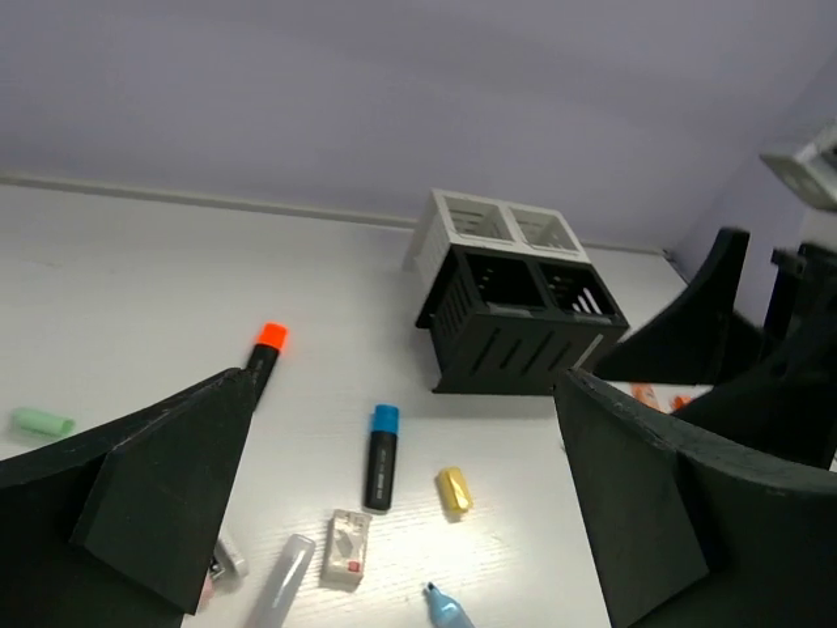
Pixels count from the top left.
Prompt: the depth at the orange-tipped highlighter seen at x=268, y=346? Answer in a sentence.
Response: Along the camera's viewing axis, the orange-tipped highlighter seen at x=268, y=346 is 51.6 cm out.

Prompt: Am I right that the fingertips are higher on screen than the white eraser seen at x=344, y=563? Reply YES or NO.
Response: YES.

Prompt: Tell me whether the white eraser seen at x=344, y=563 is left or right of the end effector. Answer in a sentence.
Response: To grasp the white eraser seen at x=344, y=563, the jaws have to slide left.

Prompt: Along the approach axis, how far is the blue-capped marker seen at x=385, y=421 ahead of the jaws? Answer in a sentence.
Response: The remaining forward travel before the fingers are even with the blue-capped marker seen at x=385, y=421 is 15.7 cm.

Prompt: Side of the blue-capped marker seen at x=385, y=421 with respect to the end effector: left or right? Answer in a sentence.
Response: To line up with the blue-capped marker seen at x=385, y=421, the gripper must shift left.

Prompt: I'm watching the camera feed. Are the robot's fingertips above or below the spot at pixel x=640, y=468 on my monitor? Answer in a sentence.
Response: In the photo, the robot's fingertips are above the spot at pixel x=640, y=468.

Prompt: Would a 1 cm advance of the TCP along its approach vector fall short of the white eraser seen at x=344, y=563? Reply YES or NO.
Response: YES

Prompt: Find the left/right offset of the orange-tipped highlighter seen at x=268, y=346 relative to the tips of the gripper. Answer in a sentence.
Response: The lateral offset of the orange-tipped highlighter seen at x=268, y=346 from the gripper fingertips is 14.8 cm to the left.

